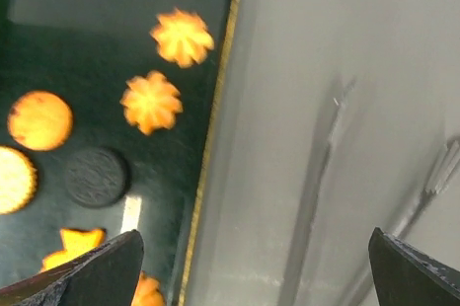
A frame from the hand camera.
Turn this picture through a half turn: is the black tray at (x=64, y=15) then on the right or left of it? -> right
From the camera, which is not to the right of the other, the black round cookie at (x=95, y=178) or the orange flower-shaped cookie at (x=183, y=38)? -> the black round cookie
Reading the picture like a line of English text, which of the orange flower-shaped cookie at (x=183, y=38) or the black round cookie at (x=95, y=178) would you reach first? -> the black round cookie
